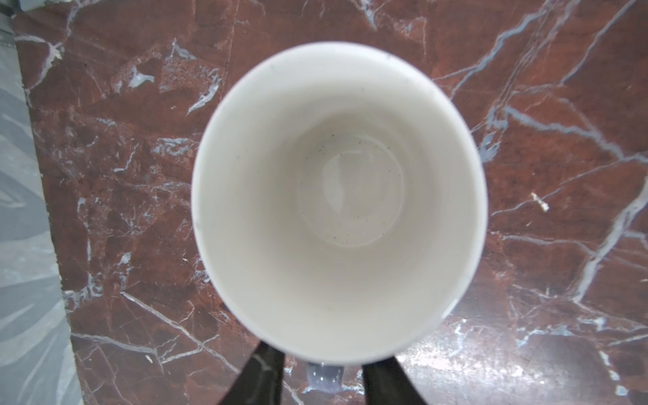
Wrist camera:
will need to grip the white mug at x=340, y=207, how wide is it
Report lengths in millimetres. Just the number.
87
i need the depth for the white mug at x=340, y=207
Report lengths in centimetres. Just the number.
13.7
